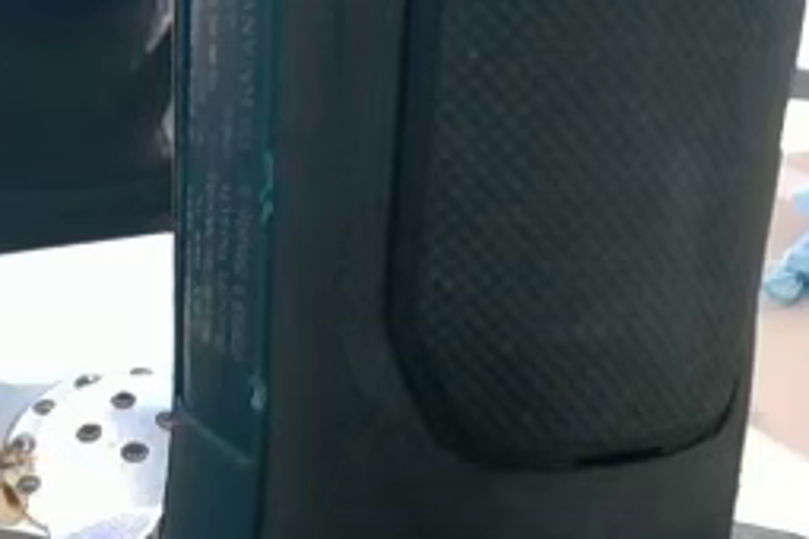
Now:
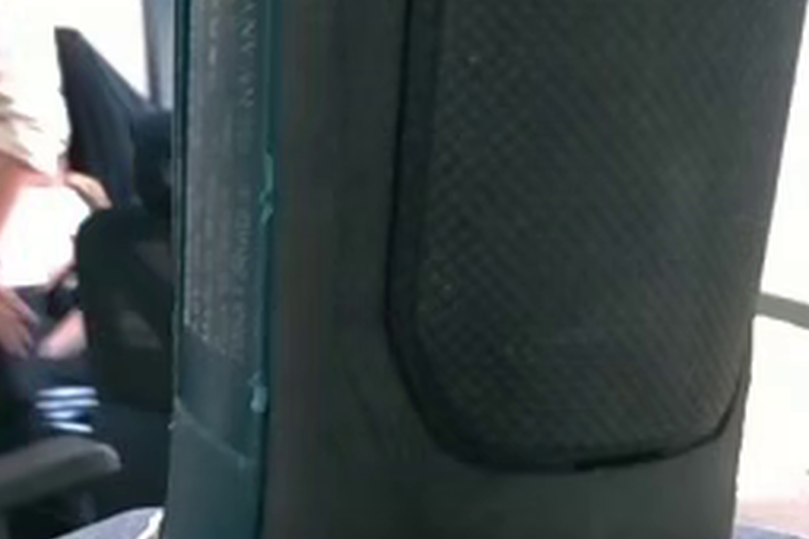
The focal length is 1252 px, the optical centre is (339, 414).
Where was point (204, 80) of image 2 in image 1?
on the gripper
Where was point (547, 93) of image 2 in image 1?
on the gripper
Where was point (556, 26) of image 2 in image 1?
on the gripper
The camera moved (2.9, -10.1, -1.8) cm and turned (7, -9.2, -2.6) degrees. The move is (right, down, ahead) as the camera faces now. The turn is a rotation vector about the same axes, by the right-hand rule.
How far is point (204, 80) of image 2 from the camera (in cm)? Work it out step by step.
In image 1: it moves with the camera, so can't triangulate
Depth by eye ~ 6.7 cm
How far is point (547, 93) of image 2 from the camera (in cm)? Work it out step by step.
In image 1: it moves with the camera, so can't triangulate
Depth by eye ~ 6.1 cm
